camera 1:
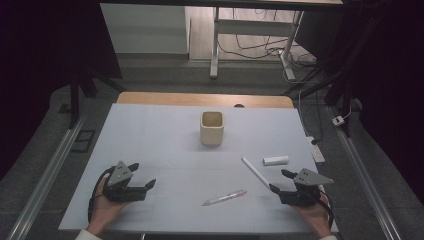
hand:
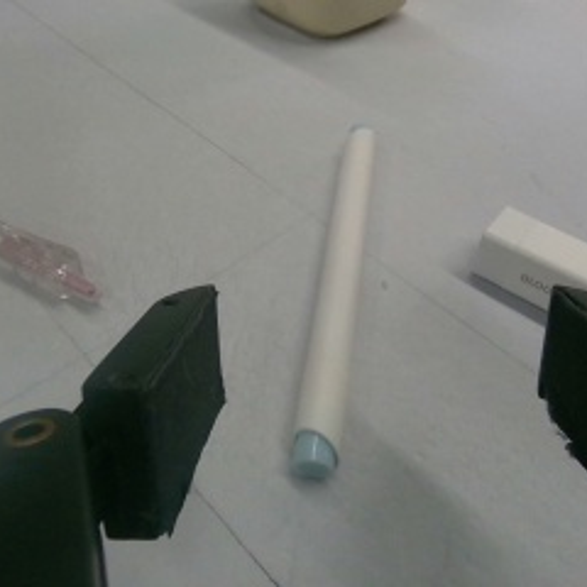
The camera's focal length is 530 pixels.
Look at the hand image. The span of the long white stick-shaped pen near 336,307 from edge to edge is 0.014m.
